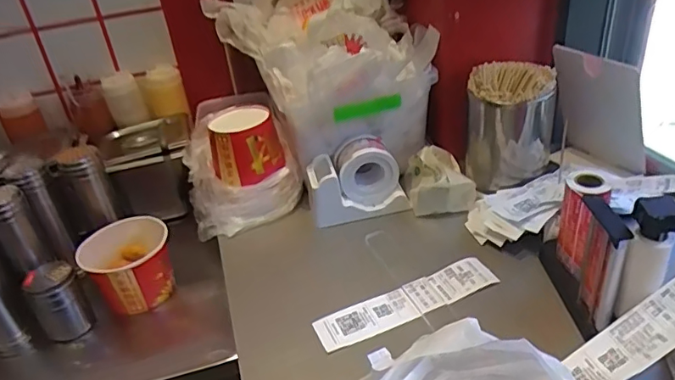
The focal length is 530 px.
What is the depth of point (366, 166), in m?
0.805
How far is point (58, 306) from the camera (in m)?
0.742
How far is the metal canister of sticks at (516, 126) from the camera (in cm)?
82.9
